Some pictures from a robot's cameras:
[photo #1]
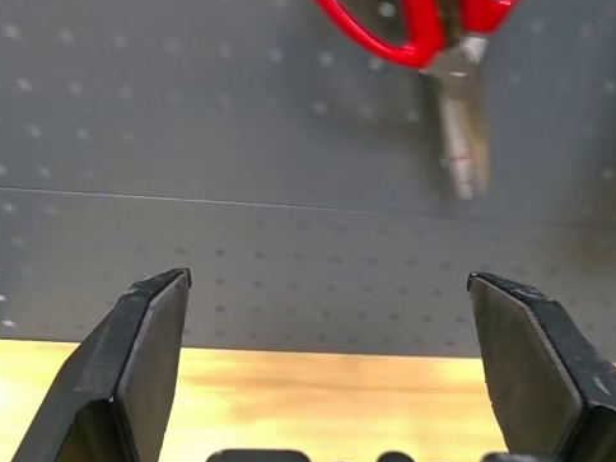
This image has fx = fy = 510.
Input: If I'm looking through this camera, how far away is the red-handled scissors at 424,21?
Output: Roughly 20.2 cm.
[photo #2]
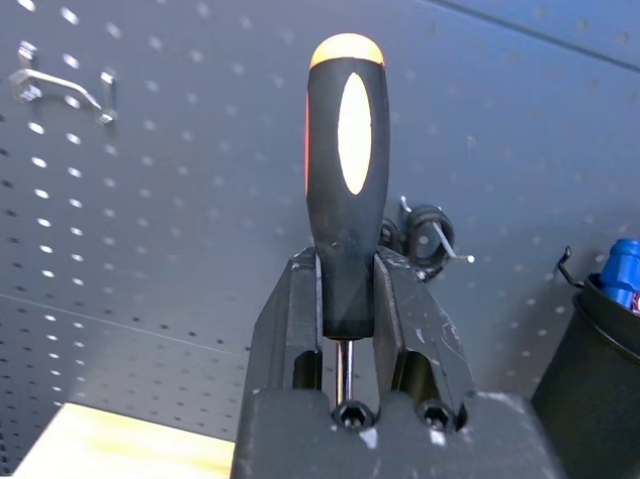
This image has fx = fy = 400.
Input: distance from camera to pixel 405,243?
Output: The camera is 25.2 cm from pixel 405,243.
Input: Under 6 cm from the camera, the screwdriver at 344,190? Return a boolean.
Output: false
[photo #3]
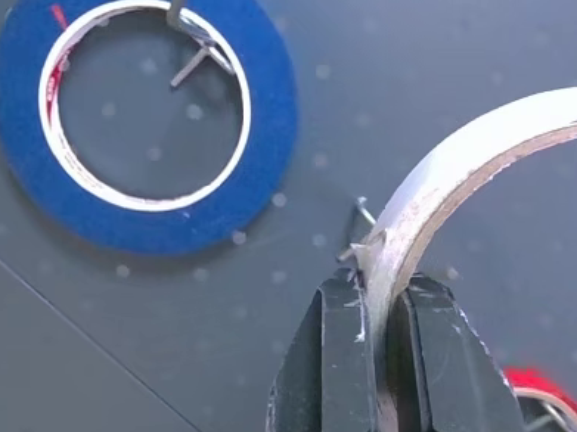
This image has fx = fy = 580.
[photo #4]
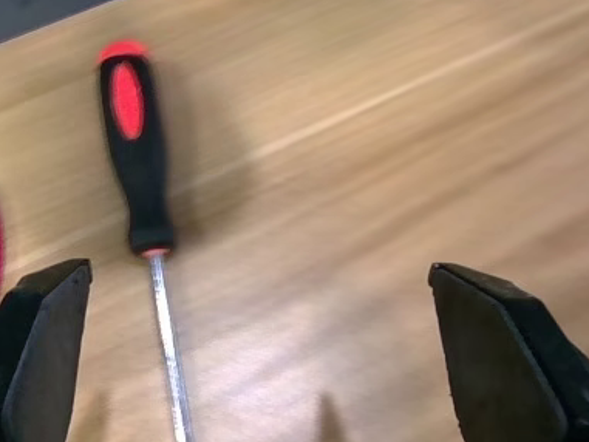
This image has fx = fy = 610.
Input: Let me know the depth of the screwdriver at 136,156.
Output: Around 22.3 cm.
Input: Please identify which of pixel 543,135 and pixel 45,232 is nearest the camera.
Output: I'd say pixel 45,232.
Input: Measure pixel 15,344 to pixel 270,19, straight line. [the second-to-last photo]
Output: The distance is about 18.4 cm.
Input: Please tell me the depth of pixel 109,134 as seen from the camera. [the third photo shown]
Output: Roughly 24.5 cm from the viewpoint.
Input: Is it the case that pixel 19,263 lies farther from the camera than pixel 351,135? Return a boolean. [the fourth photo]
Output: false
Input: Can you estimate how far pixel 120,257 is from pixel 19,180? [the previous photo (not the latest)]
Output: Straight line: 5.0 cm.
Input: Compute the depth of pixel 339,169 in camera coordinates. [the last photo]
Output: Pixel 339,169 sits about 24.7 cm away.
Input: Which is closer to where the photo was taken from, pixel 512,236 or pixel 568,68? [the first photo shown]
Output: pixel 568,68
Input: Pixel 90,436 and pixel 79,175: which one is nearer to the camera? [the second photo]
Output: Closer: pixel 79,175
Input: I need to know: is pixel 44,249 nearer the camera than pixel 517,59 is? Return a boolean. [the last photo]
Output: true
